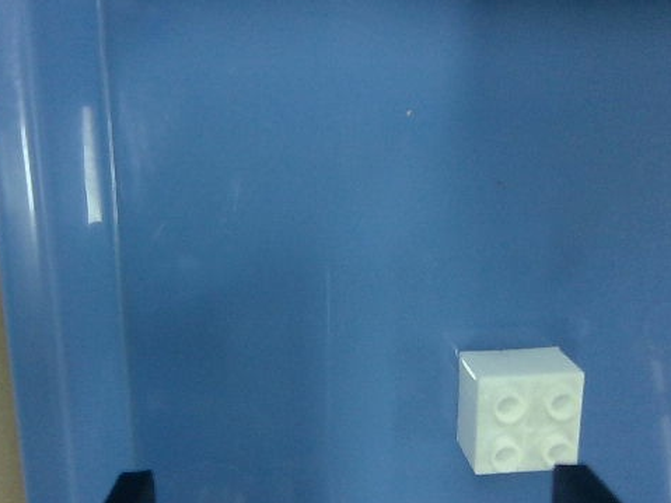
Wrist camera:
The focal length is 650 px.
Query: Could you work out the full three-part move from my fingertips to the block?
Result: Looks like 5.3 centimeters right, 1.1 centimeters up and 3.2 centimeters forward.
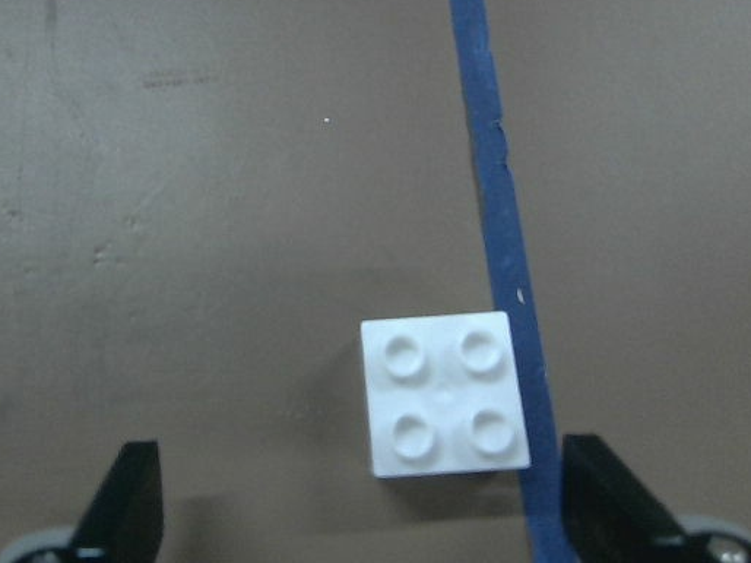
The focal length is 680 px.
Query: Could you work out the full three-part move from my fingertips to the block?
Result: Looks like 1.7 centimeters right, 2.4 centimeters up and 1.5 centimeters back.
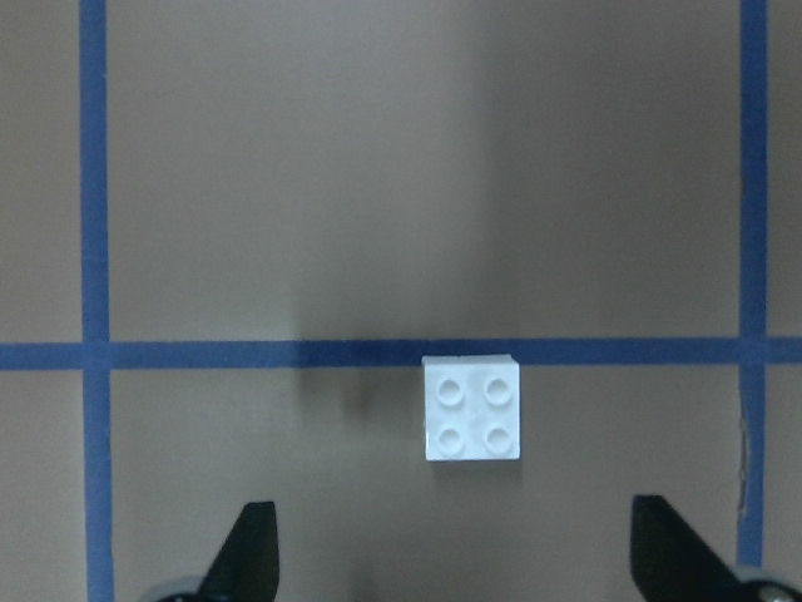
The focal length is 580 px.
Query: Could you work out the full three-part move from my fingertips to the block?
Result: Looks like 1.0 centimeters right, 2.5 centimeters up and 3.5 centimeters forward.
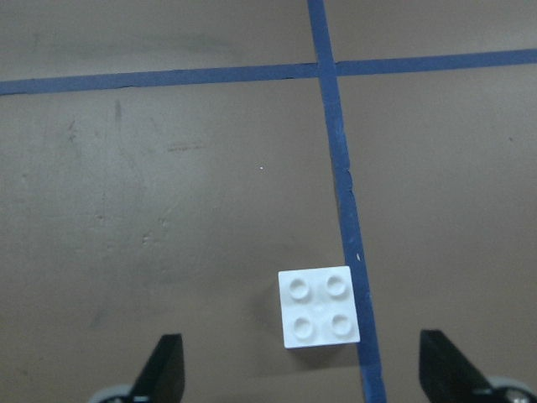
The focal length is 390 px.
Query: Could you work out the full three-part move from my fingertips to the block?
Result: Looks like 0.8 centimeters right, 1.6 centimeters up and 0.9 centimeters forward.
